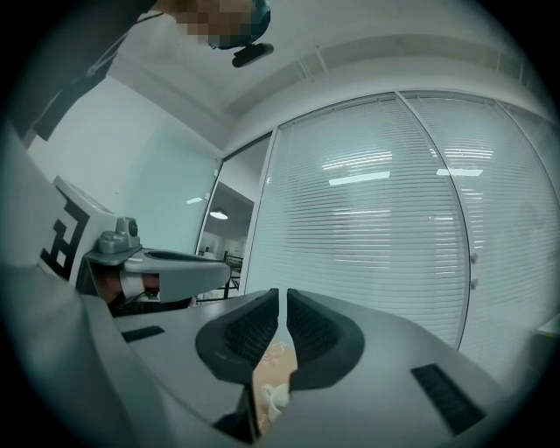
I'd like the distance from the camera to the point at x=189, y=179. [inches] roughly 46 in
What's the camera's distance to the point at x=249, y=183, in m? roughly 1.86 m
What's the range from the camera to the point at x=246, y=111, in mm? roughly 1697 mm
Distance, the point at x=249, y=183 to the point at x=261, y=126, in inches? roughly 33 in
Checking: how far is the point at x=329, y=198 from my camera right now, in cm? roughly 61 cm
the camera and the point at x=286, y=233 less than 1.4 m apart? yes
